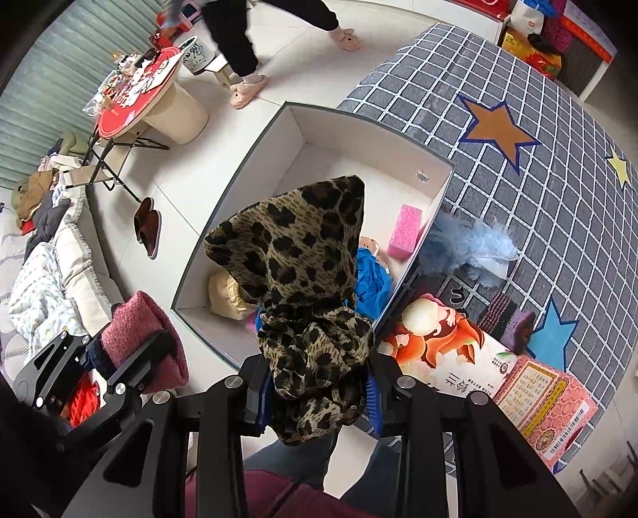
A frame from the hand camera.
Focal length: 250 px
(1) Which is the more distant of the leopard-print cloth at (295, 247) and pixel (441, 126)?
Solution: That's pixel (441, 126).
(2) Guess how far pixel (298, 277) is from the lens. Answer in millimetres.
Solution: 76 mm from the camera.
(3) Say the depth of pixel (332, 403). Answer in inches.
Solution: Roughly 3.2 in from the viewpoint.
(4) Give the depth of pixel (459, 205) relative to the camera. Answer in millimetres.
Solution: Its depth is about 276 mm.
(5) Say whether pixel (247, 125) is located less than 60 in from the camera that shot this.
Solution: yes
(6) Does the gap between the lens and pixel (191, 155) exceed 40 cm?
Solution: yes
